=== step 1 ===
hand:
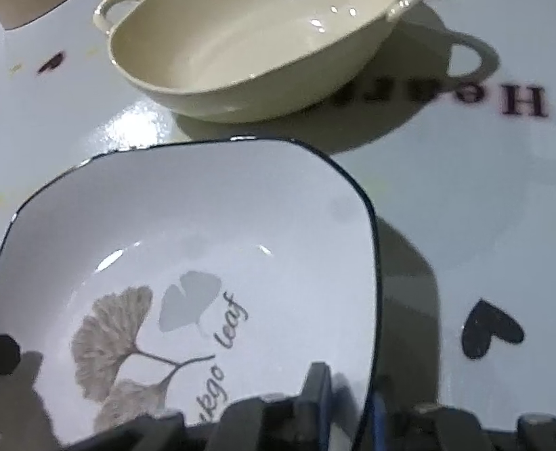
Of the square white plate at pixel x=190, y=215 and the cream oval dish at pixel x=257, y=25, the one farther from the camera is the cream oval dish.
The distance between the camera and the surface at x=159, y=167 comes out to 211 millimeters.
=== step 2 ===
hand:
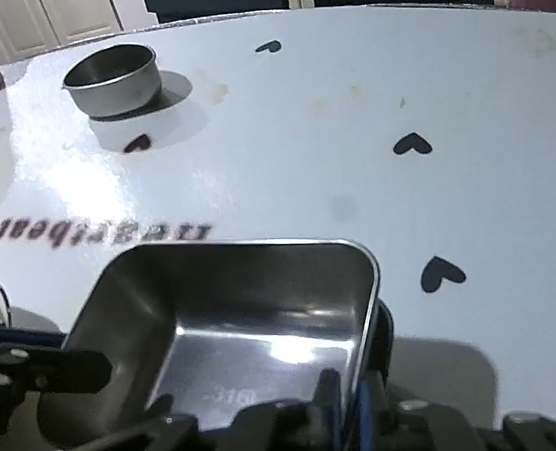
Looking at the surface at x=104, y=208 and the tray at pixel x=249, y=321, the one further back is the surface at x=104, y=208.
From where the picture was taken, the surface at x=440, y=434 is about 80 millimeters away.
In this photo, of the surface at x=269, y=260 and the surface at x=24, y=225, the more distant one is the surface at x=24, y=225.
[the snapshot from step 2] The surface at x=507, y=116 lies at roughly 370 millimeters from the camera.
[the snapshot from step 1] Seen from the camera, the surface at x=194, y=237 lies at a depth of 212 millimeters.
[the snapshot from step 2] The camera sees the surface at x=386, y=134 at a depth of 378 millimeters.
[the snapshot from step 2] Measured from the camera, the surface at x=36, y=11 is 2282 millimeters away.
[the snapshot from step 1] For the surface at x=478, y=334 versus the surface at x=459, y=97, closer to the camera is the surface at x=478, y=334.
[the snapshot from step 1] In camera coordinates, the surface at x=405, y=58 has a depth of 306 millimeters.
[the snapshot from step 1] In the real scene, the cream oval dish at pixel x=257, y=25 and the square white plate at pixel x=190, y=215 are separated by 189 millimeters, point to point.
